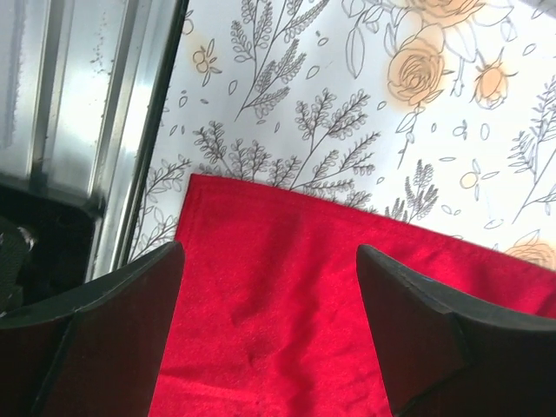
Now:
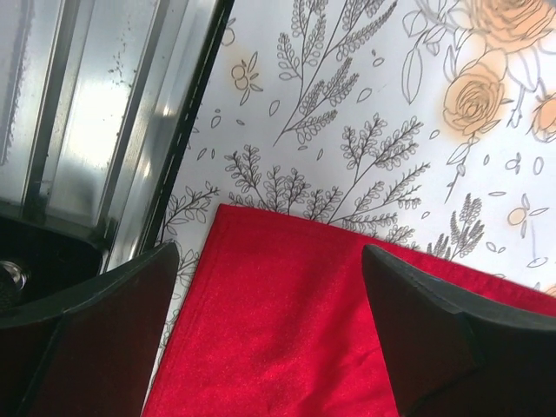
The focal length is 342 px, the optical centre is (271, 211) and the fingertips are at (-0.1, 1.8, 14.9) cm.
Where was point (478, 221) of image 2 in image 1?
[431, 186]
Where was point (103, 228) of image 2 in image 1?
[96, 198]
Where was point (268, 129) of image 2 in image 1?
[229, 107]
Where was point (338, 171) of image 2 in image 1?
[295, 142]
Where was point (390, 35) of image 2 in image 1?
[331, 16]
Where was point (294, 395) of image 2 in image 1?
[271, 348]
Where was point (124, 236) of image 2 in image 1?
[114, 205]
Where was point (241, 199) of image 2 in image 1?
[210, 169]
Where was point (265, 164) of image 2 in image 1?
[229, 138]
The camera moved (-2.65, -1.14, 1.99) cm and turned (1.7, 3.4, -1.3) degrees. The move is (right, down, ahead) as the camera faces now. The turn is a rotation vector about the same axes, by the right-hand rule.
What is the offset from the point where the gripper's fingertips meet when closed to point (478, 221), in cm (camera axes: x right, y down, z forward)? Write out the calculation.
In image 1: (431, 186)
Lens distortion: small
With the camera's turn undone = (431, 186) rotated by (-1.7, -3.4, 1.3) degrees = (407, 200)
Disparity in x = 407 - 478 = -71 px
Pixels from centre = 407 - 271 = 136 px
Depth = (focal length · move right - pixels from centre · move ahead) / disparity = (342 · (-2.65) - 136 · 1.99) / (-71) = (-906.3 - 270.64) / (-71) = -1176.94 / (-71) = 16.6 cm
Right of the camera ≈ 10.2 cm
Down from the camera ≈ 0.5 cm
From the fingertips = (right, down, depth) - fingertips = (10.2, 0.5, 16.6) - (-0.1, 1.8, 14.9) = (10.3, -1.3, 1.7) cm
Between the fingers? no
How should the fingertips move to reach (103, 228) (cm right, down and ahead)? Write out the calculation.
In image 1: (96, 198)
Lens distortion: small
With the camera's turn undone = (96, 198) rotated by (-1.7, -3.4, 1.3) degrees = (70, 204)
Disparity in x = 70 - 103 = -33 px
Pixels from centre = 70 - 271 = -201 px
Depth = (focal length · move right - pixels from centre · move ahead) / disparity = (342 · (-2.65) - (-201) · 1.99) / (-33) = (-906.3 - (-399.99)) / (-33) = -506.31 / (-33) = 15.3 cm
Right of the camera = (x - centre x) · depth / focal length = (103 - 271) · 15.3 / 342 = -7.5 cm
Down from the camera = (y - centre y) · depth / focal length = (228 - 211) · 15.3 / 342 = 0.8 cm
From the fingertips = (right, down, depth) - fingertips = (-7.5, 0.8, 15.3) - (-0.1, 1.8, 14.9) = (-7.4, -1.0, 0.4) cm
Between the fingers? no
